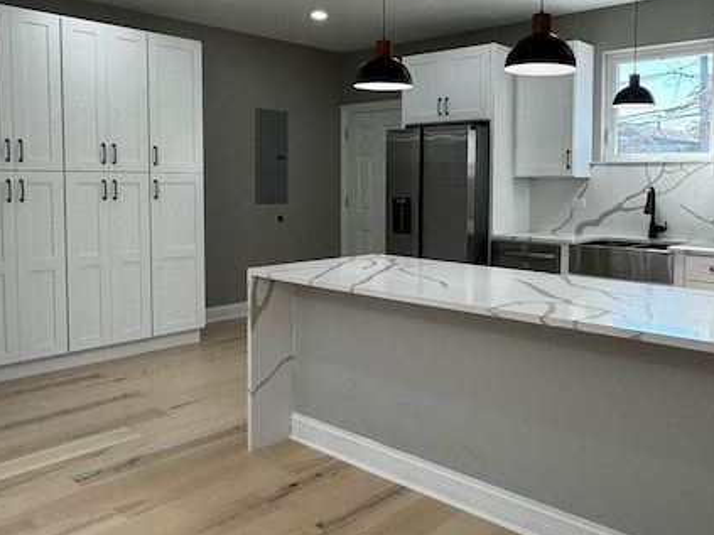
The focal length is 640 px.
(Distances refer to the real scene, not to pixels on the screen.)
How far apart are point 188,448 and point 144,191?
2221 mm

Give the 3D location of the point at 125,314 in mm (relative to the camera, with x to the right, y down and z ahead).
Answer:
(-1636, 324, 4813)

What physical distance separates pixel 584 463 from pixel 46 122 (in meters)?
3.85

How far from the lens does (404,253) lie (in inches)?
207

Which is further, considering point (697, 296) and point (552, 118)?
point (552, 118)

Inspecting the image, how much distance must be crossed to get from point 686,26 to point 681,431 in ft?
11.1

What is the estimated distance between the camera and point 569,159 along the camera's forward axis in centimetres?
459

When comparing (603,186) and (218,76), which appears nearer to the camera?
(603,186)

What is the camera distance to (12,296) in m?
4.29

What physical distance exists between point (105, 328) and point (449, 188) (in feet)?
8.77

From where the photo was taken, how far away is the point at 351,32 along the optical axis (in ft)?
18.7

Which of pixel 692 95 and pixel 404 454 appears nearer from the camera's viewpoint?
pixel 404 454

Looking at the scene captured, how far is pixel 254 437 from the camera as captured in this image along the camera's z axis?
3.19 meters

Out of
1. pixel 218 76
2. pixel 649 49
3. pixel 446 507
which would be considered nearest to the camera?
pixel 446 507

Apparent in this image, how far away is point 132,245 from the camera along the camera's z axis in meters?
4.79

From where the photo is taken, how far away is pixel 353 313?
296cm

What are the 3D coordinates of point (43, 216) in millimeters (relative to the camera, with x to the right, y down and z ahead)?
(-2015, -341, 4357)

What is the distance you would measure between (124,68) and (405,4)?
6.82ft

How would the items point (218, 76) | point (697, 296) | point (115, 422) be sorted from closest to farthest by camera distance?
point (697, 296)
point (115, 422)
point (218, 76)

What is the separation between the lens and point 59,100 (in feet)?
14.2

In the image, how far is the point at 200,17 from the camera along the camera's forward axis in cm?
531

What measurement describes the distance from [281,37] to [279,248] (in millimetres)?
2033

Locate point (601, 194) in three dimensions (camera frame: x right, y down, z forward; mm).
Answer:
(1892, -559, 4734)
